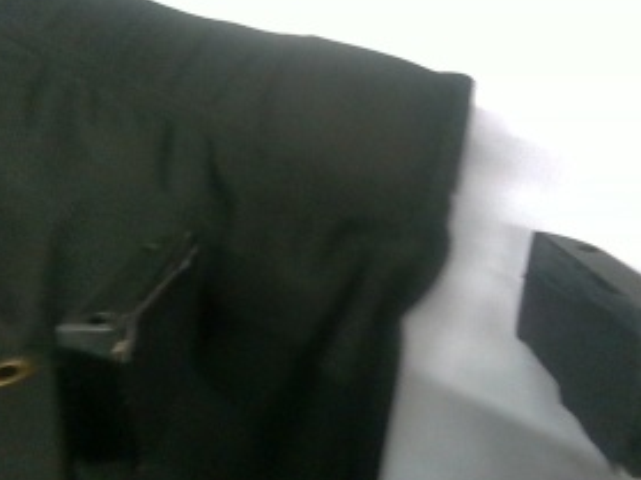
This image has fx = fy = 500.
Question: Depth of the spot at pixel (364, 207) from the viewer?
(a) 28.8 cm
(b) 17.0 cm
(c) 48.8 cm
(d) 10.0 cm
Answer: (d)

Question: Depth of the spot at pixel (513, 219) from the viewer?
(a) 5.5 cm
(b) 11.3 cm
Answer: (b)

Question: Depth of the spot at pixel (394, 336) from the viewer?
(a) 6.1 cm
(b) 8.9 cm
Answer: (b)

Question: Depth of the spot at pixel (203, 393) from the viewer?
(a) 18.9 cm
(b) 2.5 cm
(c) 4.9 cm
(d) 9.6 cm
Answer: (d)

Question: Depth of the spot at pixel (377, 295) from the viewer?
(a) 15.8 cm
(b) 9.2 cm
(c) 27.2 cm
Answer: (b)

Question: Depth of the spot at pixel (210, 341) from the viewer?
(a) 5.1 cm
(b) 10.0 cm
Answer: (b)

